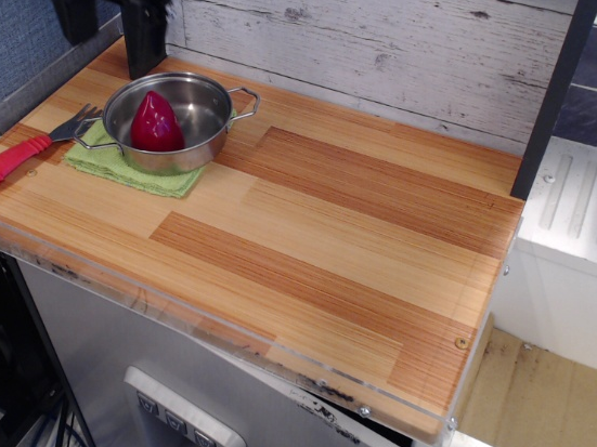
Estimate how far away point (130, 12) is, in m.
0.402
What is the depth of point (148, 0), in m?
0.399
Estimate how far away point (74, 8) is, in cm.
44.1
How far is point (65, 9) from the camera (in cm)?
43.4
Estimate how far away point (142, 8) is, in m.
0.397
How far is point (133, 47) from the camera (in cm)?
41.8
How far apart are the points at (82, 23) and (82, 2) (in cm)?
1.4
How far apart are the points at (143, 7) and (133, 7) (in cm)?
0.6
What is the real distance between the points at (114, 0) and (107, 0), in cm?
0.6
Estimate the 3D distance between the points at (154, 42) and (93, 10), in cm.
5.8
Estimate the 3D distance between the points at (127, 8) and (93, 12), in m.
0.067
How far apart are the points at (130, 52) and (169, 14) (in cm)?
3.8
